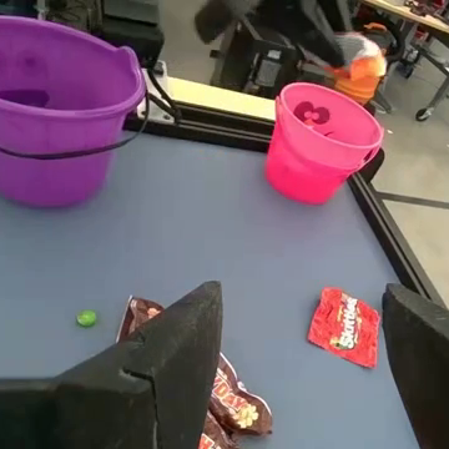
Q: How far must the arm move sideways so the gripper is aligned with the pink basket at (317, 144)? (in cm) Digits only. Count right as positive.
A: 4.8
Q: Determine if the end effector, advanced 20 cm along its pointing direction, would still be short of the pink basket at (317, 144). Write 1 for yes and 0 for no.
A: 1
